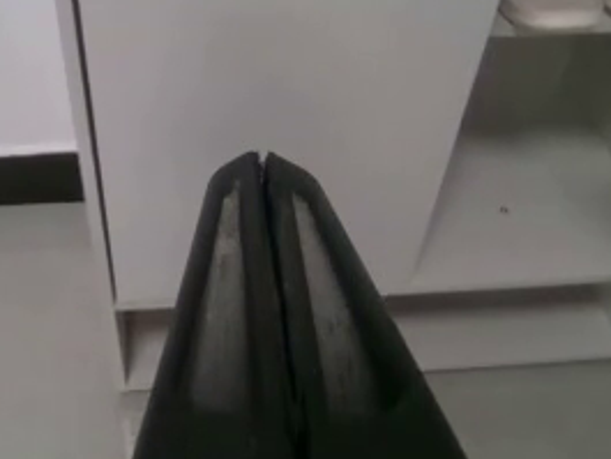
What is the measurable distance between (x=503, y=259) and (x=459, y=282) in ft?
0.150

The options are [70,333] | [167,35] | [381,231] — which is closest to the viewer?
[167,35]

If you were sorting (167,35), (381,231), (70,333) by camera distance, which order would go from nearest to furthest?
(167,35), (381,231), (70,333)

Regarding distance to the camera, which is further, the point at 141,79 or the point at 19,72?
the point at 19,72

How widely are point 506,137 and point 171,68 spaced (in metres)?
0.390

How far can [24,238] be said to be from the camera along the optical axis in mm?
735

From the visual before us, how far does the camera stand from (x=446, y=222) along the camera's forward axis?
0.638 metres

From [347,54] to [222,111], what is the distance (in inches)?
3.13

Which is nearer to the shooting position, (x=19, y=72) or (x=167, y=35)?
(x=167, y=35)

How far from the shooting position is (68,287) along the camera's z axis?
712mm

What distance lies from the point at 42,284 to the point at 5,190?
116mm

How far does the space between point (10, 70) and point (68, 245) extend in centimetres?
18.4

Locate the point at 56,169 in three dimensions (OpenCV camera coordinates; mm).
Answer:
(-260, -62, 741)

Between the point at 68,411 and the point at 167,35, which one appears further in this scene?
the point at 68,411

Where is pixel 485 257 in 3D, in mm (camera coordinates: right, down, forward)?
(139, 22, 623)

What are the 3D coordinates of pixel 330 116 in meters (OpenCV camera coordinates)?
(0.012, -0.069, 0.461)

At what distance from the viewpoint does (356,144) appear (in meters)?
0.481

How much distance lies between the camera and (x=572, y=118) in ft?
2.391

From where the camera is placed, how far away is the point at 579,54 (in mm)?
735

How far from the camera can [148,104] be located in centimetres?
42.5

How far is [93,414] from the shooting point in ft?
2.093

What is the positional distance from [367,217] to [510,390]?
28.9 cm

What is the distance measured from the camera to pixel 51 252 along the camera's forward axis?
73.0cm
